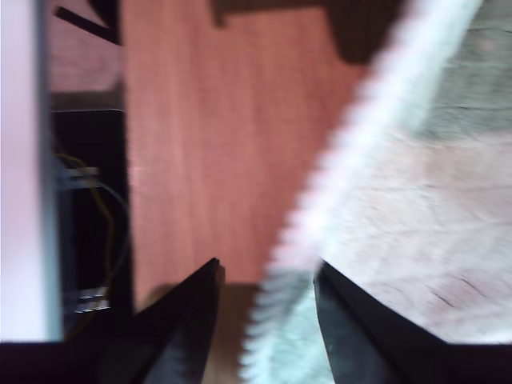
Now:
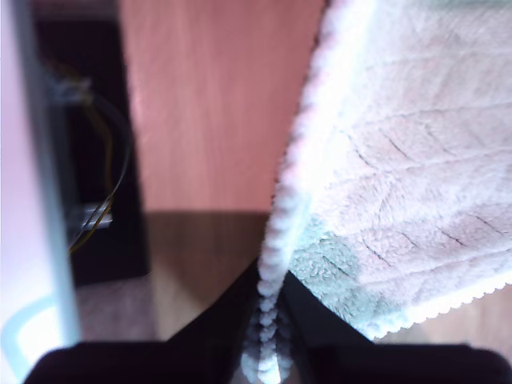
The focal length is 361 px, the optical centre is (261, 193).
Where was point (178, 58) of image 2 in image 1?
[178, 183]
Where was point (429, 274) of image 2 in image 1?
hidden
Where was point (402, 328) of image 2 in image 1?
out of view
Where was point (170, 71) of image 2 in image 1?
[171, 194]
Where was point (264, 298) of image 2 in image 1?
on the gripper
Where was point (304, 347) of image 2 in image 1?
on the gripper
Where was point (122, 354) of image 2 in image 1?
on the gripper
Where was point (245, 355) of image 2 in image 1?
on the gripper
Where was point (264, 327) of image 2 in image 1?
on the gripper
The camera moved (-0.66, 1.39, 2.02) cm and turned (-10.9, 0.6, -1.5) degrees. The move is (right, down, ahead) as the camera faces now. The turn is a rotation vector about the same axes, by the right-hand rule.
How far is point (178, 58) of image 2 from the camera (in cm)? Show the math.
Same point in image 1: (178, 183)
Lens distortion: small
With the camera's turn undone = (178, 183) rotated by (10.9, -0.6, 1.5) degrees = (173, 111)
Parallax in y = 111 - 58 = 53 px
Pixels from centre = 111 - 193 = -82 px
Depth = (focal length · move down - pixels from centre · move ahead) / parallax = (361 · 1.39 - (-82) · 2.02) / 53 = (501.79 - (-165.64)) / 53 = 667.43 / 53 = 12.6 cm
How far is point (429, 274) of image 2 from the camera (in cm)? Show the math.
Same point in image 1: hidden, so can't triangulate
Depth ≈ 15.6 cm
